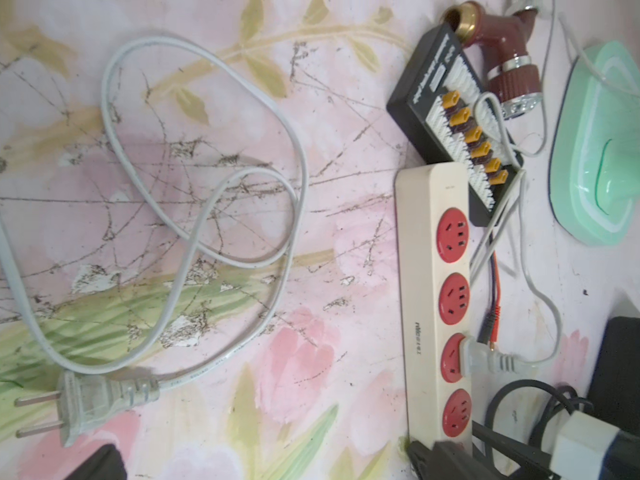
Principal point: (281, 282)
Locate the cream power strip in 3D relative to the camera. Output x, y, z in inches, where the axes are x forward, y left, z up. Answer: (8.7, -4.2, 2.3)
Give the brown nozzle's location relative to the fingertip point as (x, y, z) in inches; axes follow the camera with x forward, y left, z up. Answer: (6.3, -7.0, 9.2)
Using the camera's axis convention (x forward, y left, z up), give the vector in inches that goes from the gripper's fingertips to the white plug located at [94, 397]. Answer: (2.0, 3.3, 0.0)
